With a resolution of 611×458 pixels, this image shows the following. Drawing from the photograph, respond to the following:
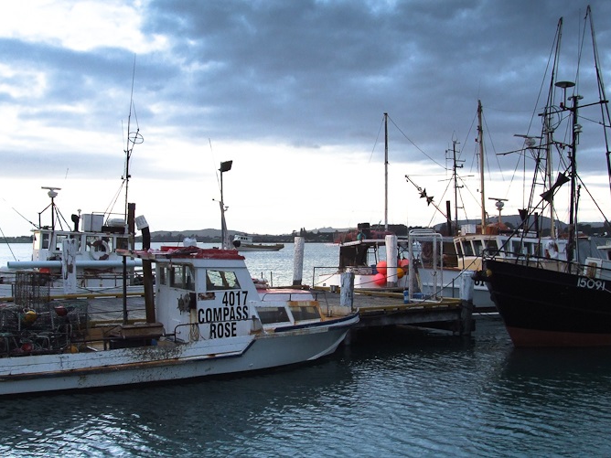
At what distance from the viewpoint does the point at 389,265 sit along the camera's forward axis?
29901 mm

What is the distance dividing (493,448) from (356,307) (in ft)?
33.3

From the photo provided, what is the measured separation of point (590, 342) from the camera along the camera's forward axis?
70.9 feet

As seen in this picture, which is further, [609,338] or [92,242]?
[92,242]

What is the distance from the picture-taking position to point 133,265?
27.6m

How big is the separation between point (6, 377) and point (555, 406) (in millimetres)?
11941

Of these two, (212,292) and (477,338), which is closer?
(212,292)

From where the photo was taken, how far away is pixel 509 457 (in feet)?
38.2

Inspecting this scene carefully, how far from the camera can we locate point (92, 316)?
19689 mm

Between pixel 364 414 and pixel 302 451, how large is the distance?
2470 mm

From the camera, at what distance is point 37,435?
1253cm

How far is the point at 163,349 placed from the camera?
15.5m

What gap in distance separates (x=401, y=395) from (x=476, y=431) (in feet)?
9.29

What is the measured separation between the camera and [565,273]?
20.3 m

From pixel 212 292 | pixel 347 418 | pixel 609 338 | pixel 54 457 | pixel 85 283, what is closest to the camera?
pixel 54 457

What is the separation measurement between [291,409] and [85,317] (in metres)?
5.79

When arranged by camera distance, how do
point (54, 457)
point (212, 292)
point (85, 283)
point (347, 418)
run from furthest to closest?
1. point (85, 283)
2. point (212, 292)
3. point (347, 418)
4. point (54, 457)

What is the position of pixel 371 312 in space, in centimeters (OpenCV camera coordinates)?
(214, 268, 2128)

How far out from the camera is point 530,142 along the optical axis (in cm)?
3328

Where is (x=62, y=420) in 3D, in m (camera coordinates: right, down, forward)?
(-4.82, 3.80, 13.41)

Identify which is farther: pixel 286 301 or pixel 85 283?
pixel 85 283

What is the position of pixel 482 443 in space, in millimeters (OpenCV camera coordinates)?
(3337, 4055, 12356)

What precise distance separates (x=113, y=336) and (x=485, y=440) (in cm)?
861
